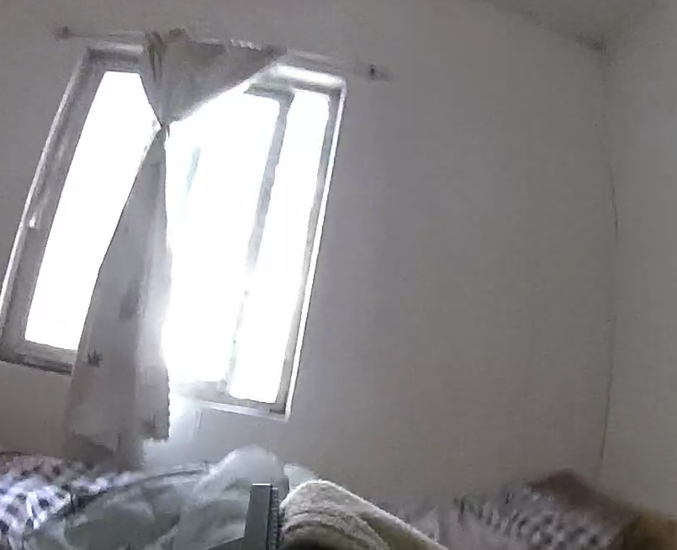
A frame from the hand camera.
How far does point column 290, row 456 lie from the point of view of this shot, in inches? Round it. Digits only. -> 58
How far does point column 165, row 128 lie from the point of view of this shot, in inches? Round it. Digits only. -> 63
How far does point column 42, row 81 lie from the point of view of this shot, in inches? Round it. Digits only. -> 64
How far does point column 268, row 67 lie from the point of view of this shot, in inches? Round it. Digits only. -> 69
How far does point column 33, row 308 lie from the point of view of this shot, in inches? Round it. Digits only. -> 59
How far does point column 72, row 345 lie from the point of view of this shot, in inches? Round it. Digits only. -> 59
